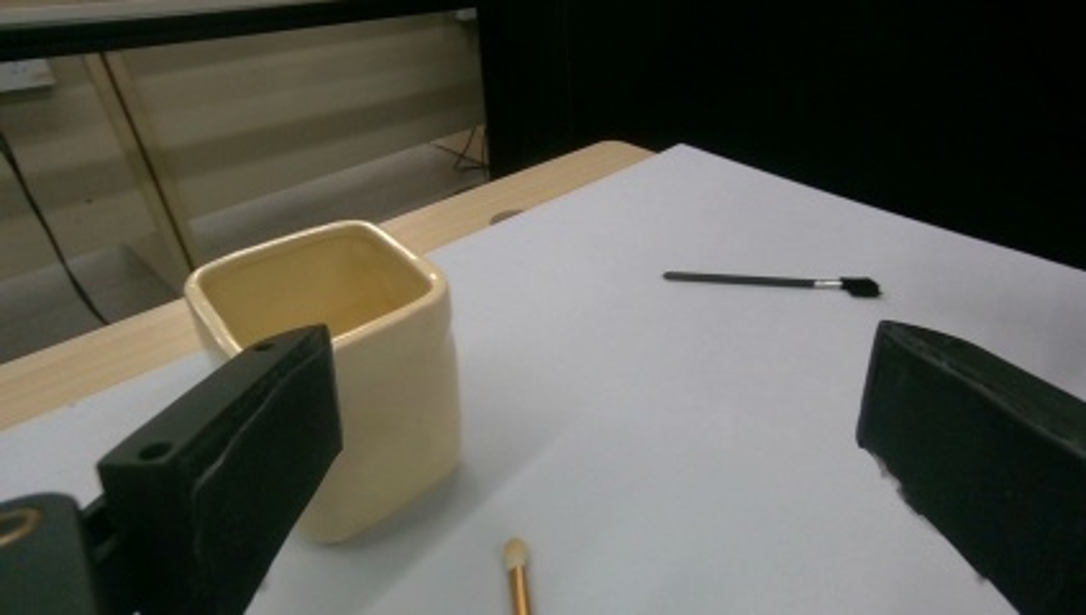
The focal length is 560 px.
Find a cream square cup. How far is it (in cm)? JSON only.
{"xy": [334, 275], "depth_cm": 25.7}
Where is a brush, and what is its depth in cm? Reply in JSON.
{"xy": [861, 288], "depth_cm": 41.3}
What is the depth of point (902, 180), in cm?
89.5
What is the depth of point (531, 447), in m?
0.291
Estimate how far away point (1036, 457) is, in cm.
6.1
